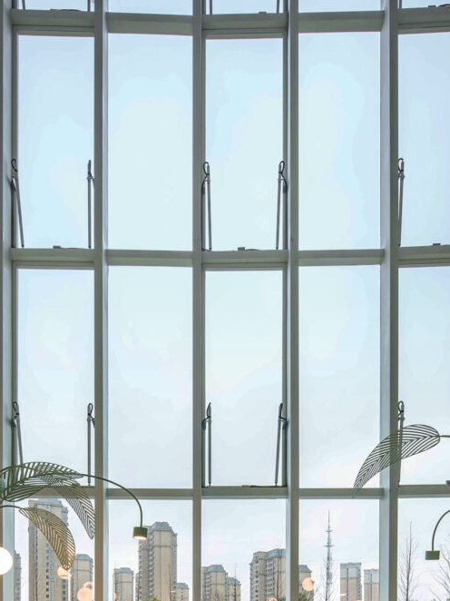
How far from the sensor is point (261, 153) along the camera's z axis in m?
8.86

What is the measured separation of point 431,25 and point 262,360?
4.10 meters

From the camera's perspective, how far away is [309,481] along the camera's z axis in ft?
27.2

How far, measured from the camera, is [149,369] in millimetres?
8460

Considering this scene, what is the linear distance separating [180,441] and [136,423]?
52cm

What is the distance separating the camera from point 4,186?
8214 millimetres

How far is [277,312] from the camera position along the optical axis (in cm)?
866

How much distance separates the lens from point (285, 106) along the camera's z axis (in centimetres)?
889

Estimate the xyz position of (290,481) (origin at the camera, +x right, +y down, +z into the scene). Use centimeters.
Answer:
(68, 187, 803)

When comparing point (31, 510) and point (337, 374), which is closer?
point (31, 510)

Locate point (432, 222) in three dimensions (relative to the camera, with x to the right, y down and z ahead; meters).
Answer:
(2.24, -0.83, 8.61)

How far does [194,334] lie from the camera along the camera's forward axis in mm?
8317

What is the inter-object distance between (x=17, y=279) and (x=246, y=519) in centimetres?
359

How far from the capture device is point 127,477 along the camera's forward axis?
824 cm

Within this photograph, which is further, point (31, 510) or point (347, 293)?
point (347, 293)

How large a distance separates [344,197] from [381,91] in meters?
1.23

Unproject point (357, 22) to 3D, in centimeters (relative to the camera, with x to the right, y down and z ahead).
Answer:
(144, -302, 879)

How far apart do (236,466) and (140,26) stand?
193 inches

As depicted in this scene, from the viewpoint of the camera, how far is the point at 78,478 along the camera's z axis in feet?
26.7

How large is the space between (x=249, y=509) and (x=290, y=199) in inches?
131
